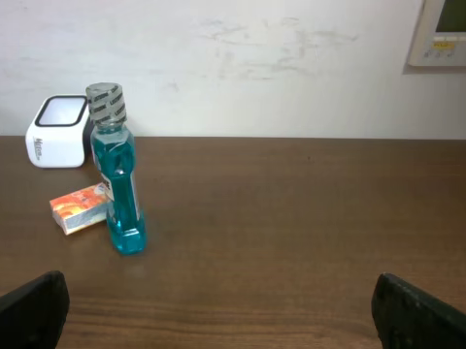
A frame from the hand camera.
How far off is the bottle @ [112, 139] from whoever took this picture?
Approx. 27.9 centimeters.
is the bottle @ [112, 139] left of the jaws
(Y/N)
Y.
